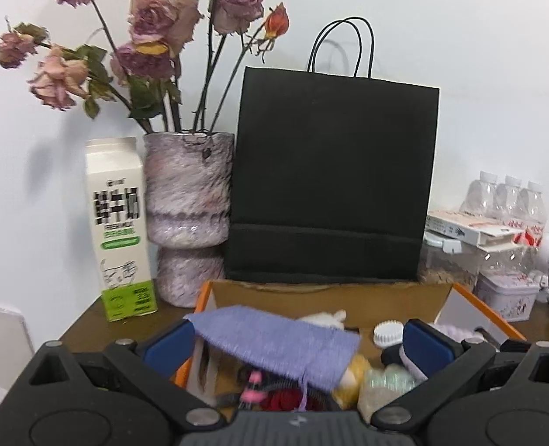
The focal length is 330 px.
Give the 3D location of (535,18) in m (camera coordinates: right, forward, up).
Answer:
(0.517, 0.403, 0.437)

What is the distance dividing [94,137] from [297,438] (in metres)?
0.59

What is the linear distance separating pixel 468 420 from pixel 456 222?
42.4 centimetres

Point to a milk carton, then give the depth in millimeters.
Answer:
[120, 230], 375 millimeters

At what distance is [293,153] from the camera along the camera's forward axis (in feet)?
1.30

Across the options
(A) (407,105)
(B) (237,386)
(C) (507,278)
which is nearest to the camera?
(B) (237,386)

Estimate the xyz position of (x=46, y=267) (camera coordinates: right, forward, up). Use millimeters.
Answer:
(-490, 571, -87)

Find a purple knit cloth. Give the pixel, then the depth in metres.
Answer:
(275, 344), 0.261 metres

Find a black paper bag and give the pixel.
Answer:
(332, 178)

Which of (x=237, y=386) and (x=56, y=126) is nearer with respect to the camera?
(x=237, y=386)

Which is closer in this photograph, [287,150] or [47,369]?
[47,369]

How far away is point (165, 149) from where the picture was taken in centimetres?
38.1

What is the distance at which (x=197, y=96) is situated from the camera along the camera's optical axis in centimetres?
48.4

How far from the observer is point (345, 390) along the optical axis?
24.2 cm

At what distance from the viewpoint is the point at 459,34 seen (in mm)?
436

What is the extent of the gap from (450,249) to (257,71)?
348 mm

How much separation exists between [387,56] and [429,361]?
495mm

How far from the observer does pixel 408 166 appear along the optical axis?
0.39 m

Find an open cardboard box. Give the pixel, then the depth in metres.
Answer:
(327, 300), 0.388 metres

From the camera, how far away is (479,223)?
1.326 feet

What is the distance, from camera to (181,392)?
6.7cm
